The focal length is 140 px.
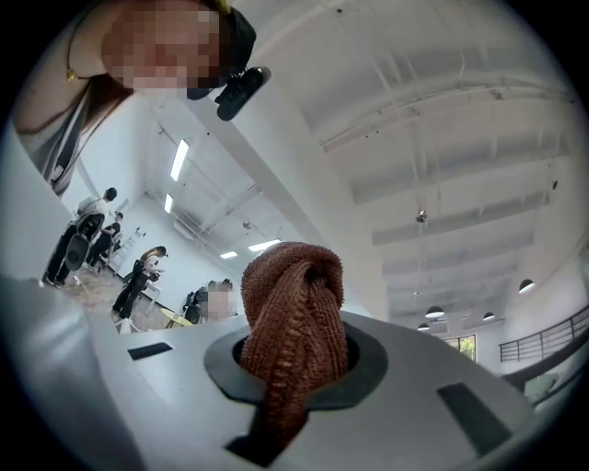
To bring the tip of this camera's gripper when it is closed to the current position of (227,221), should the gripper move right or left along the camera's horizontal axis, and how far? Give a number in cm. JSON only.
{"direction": "left", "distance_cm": 242.1}

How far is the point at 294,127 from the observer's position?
151.1 centimetres

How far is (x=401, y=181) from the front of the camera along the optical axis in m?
2.118

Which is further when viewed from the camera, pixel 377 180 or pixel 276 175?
pixel 377 180

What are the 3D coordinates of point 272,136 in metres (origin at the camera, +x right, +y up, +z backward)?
(-0.237, 0.992, -1.180)

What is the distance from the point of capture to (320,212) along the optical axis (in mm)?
1596

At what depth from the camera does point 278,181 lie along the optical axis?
1.157 m

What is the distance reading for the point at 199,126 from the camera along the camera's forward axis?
2.107m

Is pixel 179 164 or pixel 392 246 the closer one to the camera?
pixel 179 164

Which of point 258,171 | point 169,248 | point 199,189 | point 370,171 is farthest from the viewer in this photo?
point 169,248

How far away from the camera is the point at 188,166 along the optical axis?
3043 millimetres

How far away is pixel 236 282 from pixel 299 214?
6.668 m

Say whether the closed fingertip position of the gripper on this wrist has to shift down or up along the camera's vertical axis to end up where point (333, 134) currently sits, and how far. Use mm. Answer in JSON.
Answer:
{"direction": "up", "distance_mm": 1639}

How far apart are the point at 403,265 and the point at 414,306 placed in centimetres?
308.9

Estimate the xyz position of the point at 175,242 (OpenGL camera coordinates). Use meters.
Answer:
(-5.346, -0.197, -4.990)

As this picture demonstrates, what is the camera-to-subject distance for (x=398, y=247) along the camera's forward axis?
3287 millimetres

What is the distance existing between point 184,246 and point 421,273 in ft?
30.592

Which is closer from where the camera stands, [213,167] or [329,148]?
[329,148]

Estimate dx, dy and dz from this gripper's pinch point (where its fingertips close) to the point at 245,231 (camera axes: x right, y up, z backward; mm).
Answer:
(-1816, 283, -4629)

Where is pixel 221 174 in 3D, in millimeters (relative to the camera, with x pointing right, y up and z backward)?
(-1892, 1592, -3064)

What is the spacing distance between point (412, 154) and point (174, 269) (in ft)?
27.008

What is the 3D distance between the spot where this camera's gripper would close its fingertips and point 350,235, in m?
2.312

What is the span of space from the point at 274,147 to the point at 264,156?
0.216 m

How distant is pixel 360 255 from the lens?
2559 mm

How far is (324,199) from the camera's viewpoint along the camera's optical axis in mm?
1731

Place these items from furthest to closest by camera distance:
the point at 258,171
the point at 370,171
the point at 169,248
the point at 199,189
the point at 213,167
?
1. the point at 169,248
2. the point at 199,189
3. the point at 213,167
4. the point at 370,171
5. the point at 258,171

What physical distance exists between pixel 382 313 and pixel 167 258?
872.9 centimetres
